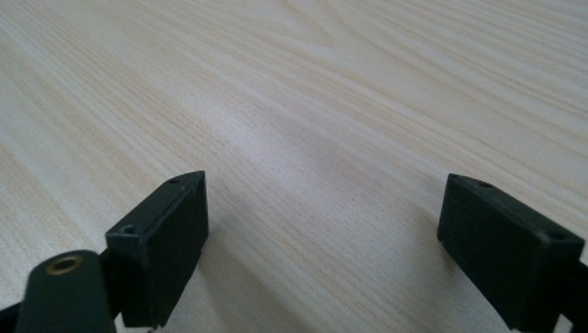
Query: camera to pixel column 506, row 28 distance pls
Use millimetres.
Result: about 155 mm
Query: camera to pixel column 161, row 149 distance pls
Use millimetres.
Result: about 119 mm
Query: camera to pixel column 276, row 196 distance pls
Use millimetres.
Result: about 109 mm
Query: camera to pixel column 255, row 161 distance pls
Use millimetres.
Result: about 116 mm
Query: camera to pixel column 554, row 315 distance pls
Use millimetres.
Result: about 62 mm
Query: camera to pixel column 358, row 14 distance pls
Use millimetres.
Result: about 161 mm
